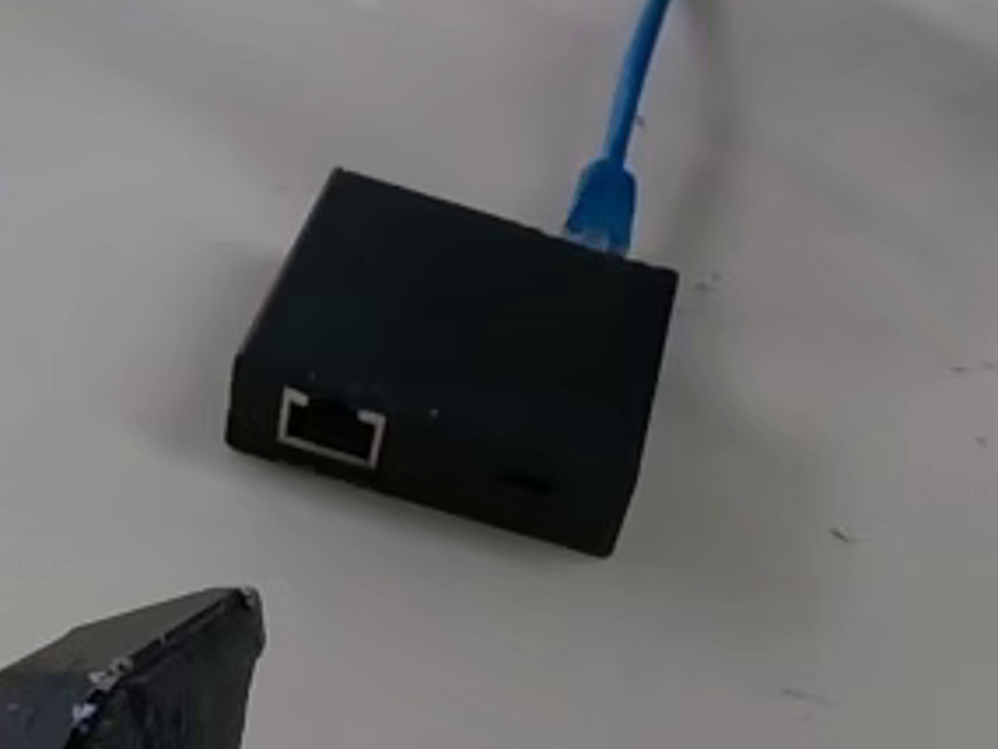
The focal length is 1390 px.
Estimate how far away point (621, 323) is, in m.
0.201
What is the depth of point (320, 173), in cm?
23.5
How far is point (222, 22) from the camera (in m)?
0.256
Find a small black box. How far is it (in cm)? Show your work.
Pixel: (446, 355)
Edges: (268, 303), (651, 416)
Apparent span = sqrt((651 - 268)^2 + (416 - 303)^2) = 399 px
Actual span ≈ 5.4 cm
Distance = focal length * actual span / apparent span = 1390 * 5.4 / 399 = 18.8 cm
